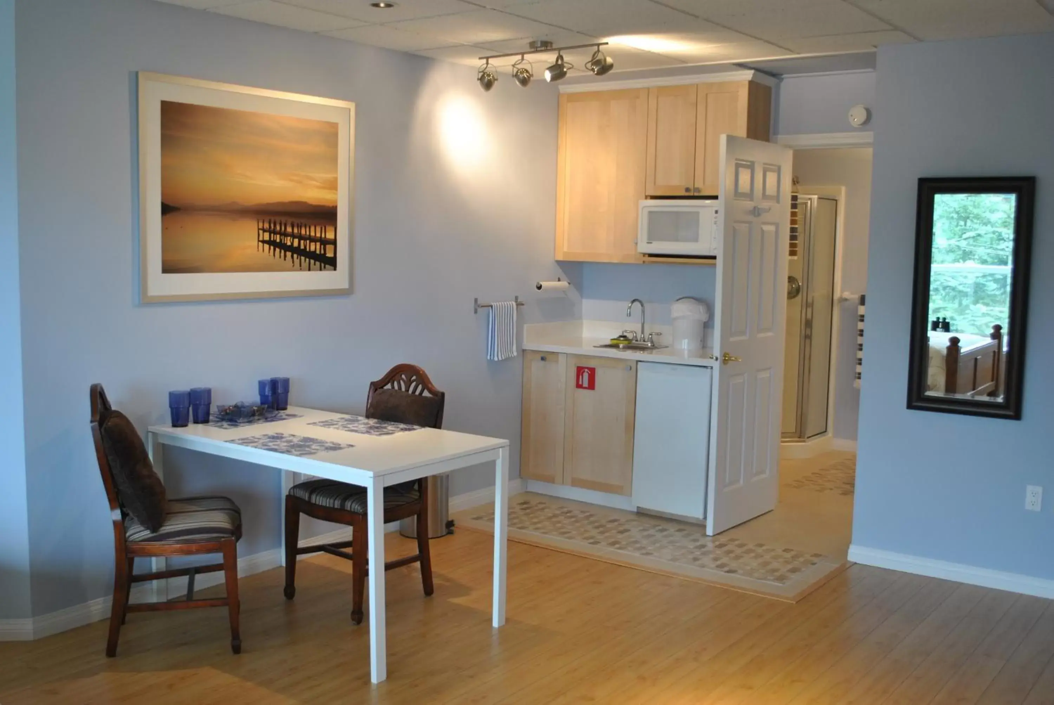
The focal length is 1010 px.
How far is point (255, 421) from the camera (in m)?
4.086
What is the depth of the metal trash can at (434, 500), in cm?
510.5
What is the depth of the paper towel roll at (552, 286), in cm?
604.7
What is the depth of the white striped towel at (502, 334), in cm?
569.5
